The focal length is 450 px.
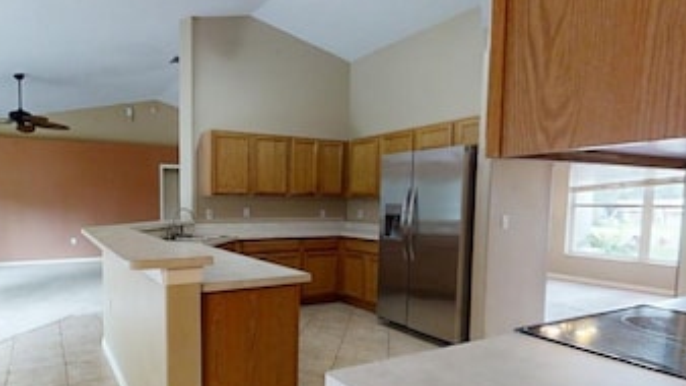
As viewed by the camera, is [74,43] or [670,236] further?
[670,236]

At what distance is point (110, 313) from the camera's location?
114 inches

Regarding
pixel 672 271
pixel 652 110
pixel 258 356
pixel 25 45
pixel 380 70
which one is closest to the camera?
pixel 652 110

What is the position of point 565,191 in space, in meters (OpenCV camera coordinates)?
(3.17, 0.04, 8.06)

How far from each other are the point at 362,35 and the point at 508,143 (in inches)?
188

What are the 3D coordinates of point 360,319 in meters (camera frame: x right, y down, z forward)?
(0.09, 1.29, 4.60)

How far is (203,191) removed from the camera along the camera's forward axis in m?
4.64

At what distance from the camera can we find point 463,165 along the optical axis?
154 inches

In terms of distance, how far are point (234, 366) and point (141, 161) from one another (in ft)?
24.4

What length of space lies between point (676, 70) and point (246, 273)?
1.88 meters

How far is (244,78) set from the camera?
4.94m

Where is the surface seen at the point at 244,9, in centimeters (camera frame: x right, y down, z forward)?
(-109, -189, 467)

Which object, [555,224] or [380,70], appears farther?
[555,224]

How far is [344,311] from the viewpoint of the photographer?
4852 millimetres

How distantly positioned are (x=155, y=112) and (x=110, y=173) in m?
1.56

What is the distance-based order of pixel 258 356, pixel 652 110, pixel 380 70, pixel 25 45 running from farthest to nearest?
1. pixel 380 70
2. pixel 25 45
3. pixel 258 356
4. pixel 652 110

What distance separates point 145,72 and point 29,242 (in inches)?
160

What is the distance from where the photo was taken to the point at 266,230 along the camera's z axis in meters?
5.09

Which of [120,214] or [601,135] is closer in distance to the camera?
[601,135]

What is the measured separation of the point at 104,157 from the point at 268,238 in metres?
5.01

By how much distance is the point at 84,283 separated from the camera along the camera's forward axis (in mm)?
5643

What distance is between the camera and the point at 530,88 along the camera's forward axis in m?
0.70

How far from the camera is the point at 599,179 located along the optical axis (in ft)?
25.8
